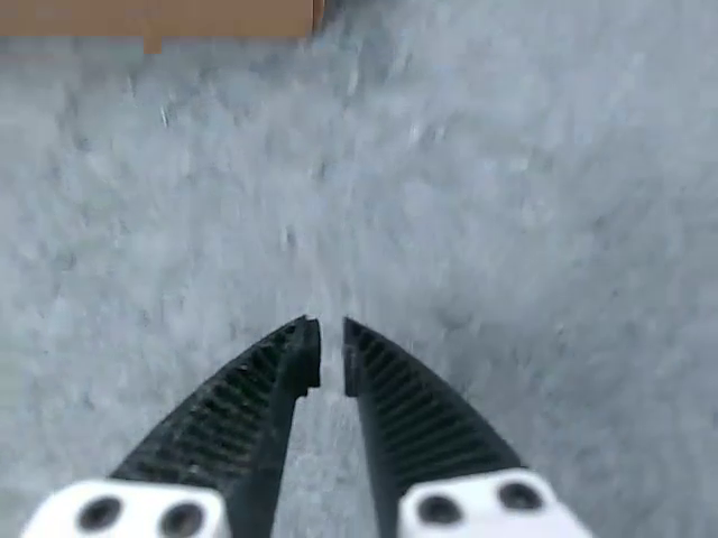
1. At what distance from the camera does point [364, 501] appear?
17.1 centimeters
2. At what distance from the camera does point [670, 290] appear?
20.0 centimeters
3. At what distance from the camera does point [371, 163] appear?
20.7 centimeters
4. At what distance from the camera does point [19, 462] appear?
17.0 centimeters
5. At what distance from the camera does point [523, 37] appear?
23.1 centimeters
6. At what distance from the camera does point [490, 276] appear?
19.6 centimeters
